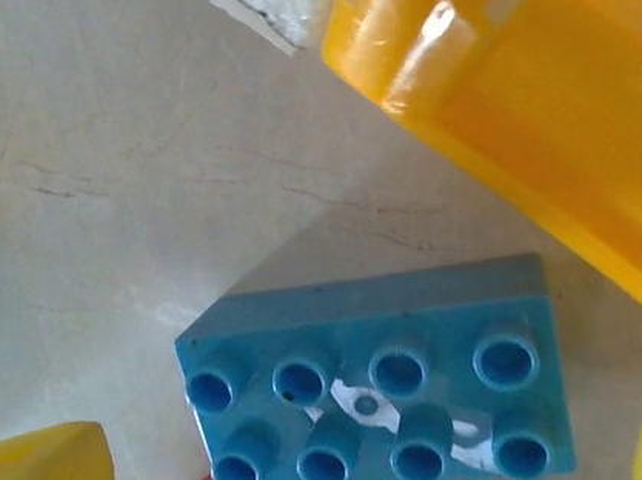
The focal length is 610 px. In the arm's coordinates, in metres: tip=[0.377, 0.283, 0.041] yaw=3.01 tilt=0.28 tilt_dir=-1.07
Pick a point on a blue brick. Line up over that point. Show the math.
Blue brick: pixel (376, 391)
Going straight down, the gripper lands at: (376, 430)
Offset right in the picture ≈ 0.000 m
Offset up in the picture ≈ 0.007 m
Picture right, in the arm's axes = (cos(yaw), sin(yaw)) = (cos(3.01), sin(3.01)) = (-0.991, 0.131)
Picture up, in the arm's axes = (-sin(yaw), cos(yaw)) = (-0.131, -0.991)
Move = offset right × picture right + offset up × picture up = 0.000 × (-0.991, 0.131) + 0.007 × (-0.131, -0.991) = (-0.001, -0.007) m
New position = tip + move = (0.377, 0.283) + (-0.001, -0.007) = (0.376, 0.276) m
Length of the move = √((-0.001)² + (-0.007)²) = 0.007 m
Lined up already (within 0.02 m)? 0.007 < 0.02, so yes
